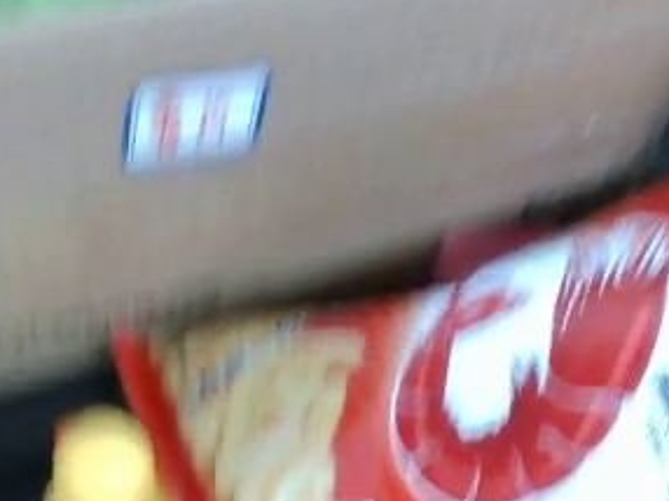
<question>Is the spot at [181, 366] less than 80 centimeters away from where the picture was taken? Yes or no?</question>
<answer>Yes</answer>
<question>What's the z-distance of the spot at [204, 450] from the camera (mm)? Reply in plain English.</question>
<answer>The spot at [204, 450] is at a depth of 398 millimeters.</answer>
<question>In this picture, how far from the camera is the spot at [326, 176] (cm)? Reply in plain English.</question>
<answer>The spot at [326, 176] lies at roughly 41.6 centimeters from the camera.</answer>
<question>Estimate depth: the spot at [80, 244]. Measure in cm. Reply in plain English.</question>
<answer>Seen from the camera, the spot at [80, 244] lies at a depth of 39.9 centimeters.</answer>
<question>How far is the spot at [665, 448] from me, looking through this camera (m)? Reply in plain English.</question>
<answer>The range from the camera to the spot at [665, 448] is 0.370 meters.</answer>
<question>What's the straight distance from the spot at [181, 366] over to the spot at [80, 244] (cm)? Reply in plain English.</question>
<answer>distance from the spot at [181, 366] to the spot at [80, 244] is roughly 5.4 centimeters</answer>
